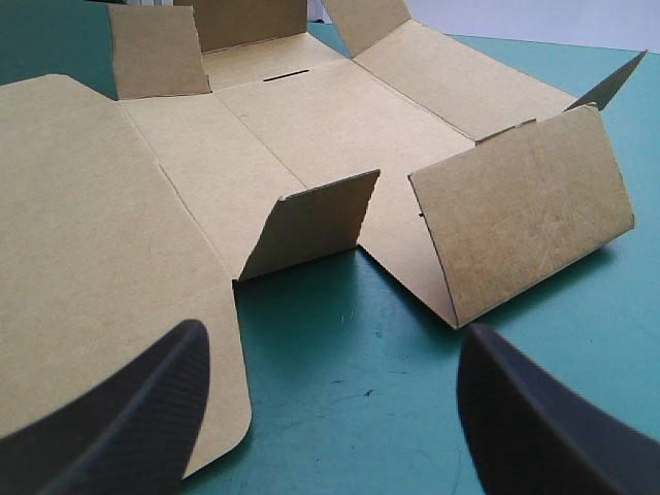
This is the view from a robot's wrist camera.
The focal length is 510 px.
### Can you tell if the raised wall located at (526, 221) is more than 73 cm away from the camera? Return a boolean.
False

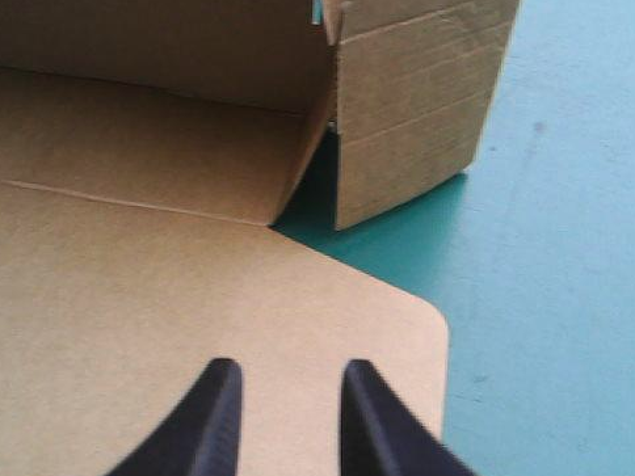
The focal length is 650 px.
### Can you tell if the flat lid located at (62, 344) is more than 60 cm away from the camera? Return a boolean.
False

